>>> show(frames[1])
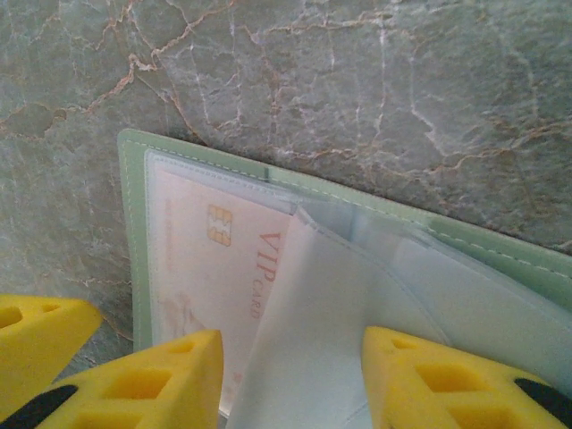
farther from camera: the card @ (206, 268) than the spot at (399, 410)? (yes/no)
Yes.
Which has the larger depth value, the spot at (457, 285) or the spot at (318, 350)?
The spot at (318, 350).
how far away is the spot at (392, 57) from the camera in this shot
7.5 cm.
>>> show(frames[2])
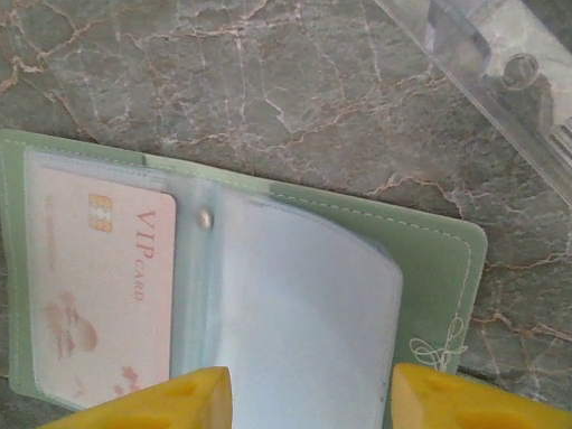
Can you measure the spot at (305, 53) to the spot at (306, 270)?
5.8 cm.
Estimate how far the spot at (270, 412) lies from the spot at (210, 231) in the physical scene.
5.9 cm.
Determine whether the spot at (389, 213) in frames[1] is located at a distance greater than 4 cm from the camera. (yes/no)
Yes.
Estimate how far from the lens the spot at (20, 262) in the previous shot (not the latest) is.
22.9 cm.
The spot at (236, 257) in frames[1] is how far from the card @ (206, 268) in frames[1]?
1.5 cm.
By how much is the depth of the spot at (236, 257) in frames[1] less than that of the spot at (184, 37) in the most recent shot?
2.6 cm.
